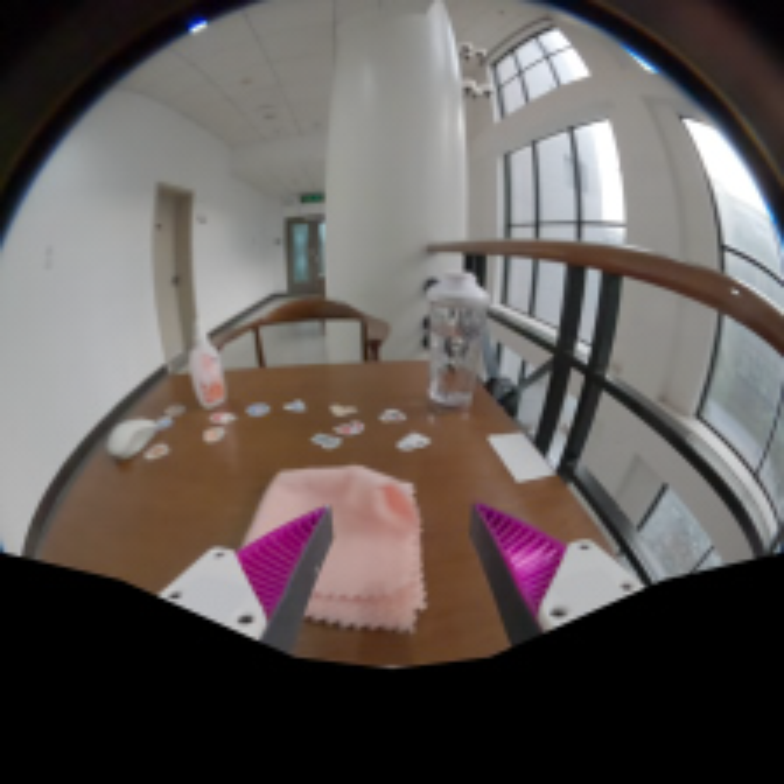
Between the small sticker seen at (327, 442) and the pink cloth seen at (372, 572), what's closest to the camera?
pink cloth
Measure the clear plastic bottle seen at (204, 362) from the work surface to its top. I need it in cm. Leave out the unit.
12.3
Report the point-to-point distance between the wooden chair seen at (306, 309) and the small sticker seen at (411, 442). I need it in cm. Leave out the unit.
90.4
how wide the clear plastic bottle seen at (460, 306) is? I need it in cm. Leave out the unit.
6.5
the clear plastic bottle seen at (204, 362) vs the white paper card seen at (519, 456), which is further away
clear plastic bottle
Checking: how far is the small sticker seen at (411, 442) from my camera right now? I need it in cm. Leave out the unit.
39.5
